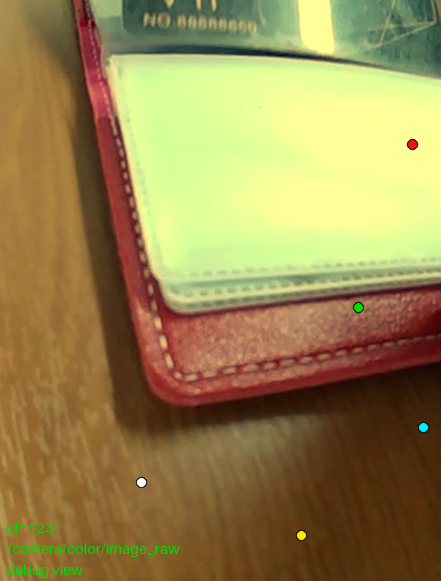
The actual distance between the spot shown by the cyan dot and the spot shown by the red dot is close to 57 millimetres.
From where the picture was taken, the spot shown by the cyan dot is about 83 millimetres away.
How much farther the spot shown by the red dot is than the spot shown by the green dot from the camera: 20 millimetres.
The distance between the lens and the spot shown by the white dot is 71 millimetres.
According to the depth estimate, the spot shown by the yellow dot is 71 millimetres from the camera.
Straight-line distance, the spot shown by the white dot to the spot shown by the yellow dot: 23 millimetres.
